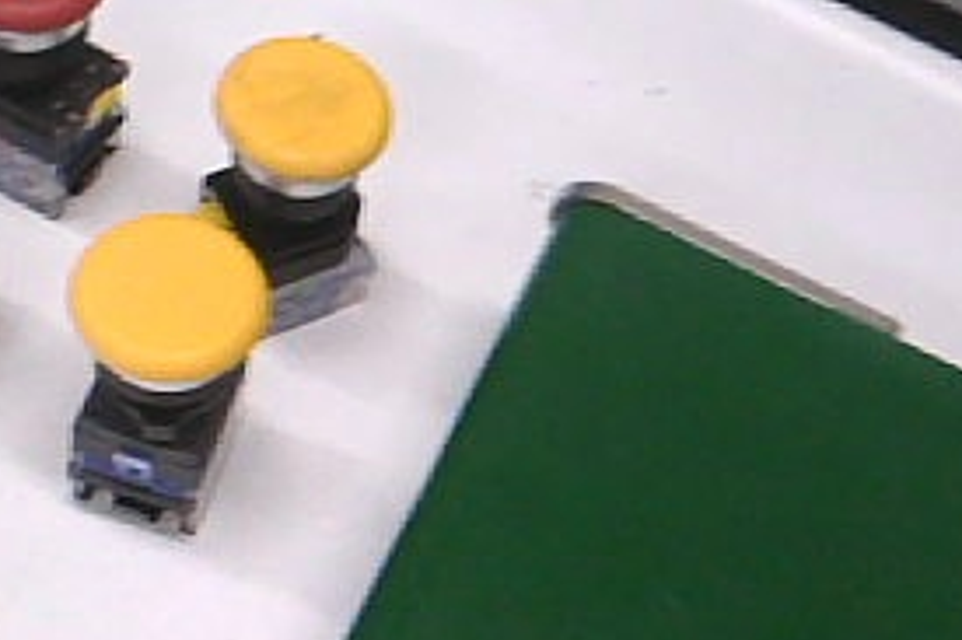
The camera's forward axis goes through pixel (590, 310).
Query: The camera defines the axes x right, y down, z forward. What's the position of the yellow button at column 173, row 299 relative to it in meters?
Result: (-0.081, -0.002, 0.333)
